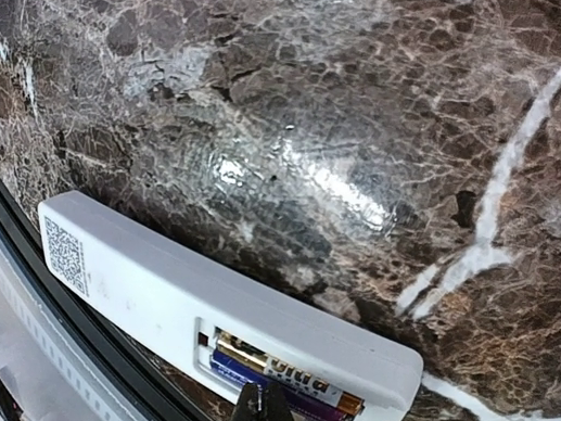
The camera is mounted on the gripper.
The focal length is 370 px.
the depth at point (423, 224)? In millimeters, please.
82
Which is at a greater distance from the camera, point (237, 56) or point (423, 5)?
point (237, 56)
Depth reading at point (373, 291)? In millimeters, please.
93
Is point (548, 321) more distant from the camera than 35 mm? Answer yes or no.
yes
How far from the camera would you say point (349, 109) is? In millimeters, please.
82
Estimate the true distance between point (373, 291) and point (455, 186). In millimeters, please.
35
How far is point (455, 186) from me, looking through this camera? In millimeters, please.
76
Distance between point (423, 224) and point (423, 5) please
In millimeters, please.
49
